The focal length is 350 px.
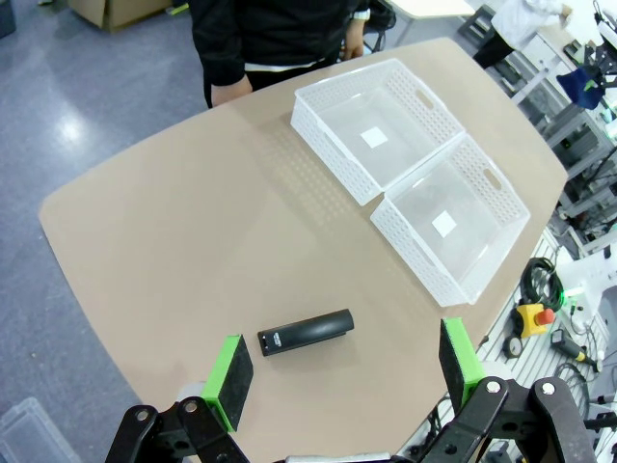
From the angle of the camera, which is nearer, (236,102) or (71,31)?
(236,102)

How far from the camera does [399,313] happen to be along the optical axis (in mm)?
515

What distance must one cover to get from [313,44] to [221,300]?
566 millimetres

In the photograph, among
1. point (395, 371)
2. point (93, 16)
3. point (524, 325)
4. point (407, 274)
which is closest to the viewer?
point (395, 371)

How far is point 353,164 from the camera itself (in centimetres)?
51.3

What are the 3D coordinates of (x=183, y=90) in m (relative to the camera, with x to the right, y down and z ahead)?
(-0.664, -0.774, 1.659)

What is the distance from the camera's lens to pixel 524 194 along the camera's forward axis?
29.51 inches

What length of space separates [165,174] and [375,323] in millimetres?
380

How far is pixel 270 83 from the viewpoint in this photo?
0.766m

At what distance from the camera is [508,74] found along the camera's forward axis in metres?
2.544

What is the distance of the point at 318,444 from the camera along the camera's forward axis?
0.402 metres

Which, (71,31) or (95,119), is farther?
(71,31)

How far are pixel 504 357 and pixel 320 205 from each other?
0.581 m

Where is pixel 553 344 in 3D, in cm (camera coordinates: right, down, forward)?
(67.1, 29.7, 76.3)

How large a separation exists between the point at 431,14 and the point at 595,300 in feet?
3.547

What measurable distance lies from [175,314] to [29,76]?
2018 mm

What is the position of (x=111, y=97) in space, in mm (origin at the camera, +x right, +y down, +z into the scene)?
(-1023, -716, 1509)

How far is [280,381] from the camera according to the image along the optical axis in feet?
1.388

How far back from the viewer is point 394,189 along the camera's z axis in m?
0.528

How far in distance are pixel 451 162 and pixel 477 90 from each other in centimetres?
37.9

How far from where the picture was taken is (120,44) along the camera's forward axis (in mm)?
1662

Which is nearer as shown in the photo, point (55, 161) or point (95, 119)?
point (55, 161)

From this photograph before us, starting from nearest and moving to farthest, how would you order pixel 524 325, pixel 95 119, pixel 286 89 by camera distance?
pixel 286 89
pixel 524 325
pixel 95 119
